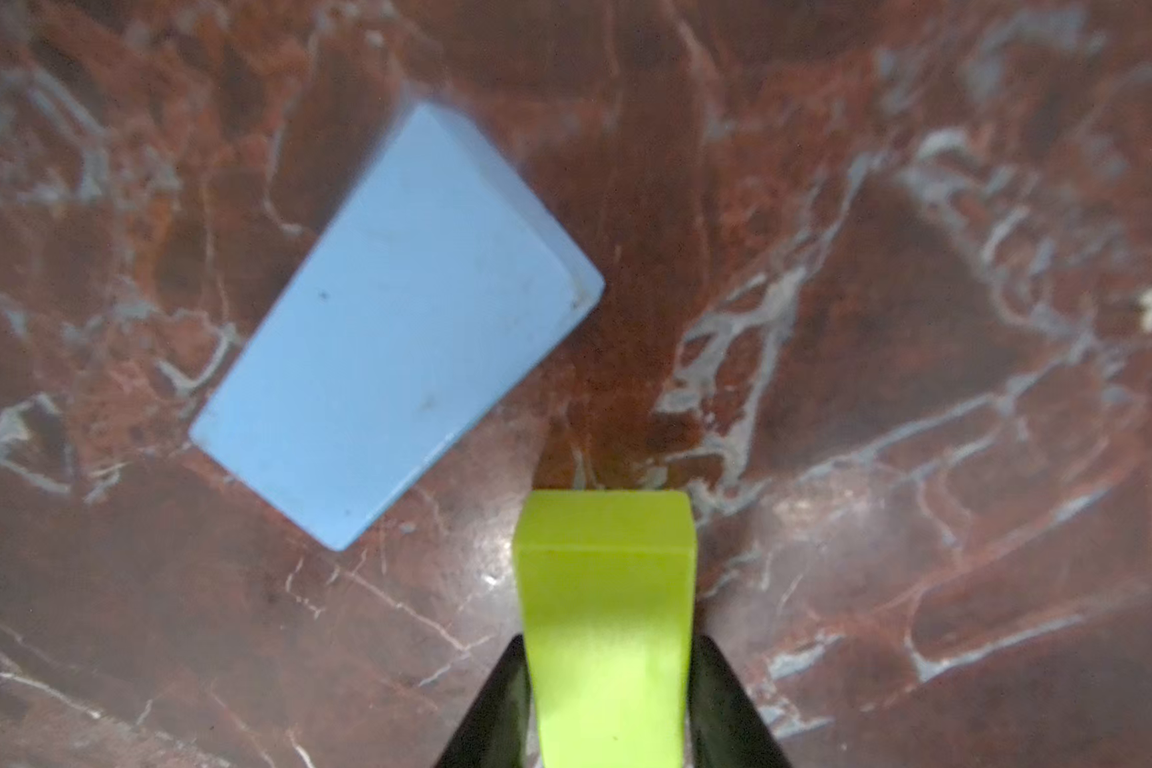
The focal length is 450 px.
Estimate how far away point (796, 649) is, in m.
0.10
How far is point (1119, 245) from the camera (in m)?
0.06
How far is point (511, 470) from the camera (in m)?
0.09
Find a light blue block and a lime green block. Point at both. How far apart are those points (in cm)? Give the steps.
Light blue block: pixel (443, 283), depth ≈ 5.7 cm
Lime green block: pixel (603, 549), depth ≈ 7.2 cm
Difference in the image plane ≈ 4.1 cm
Depth difference = 7.2 - 5.7 = 1.5 cm
Straight-line distance = √(difference in the image plane² + depth difference²) = √(4.1² + 1.5²) = 4.4 cm
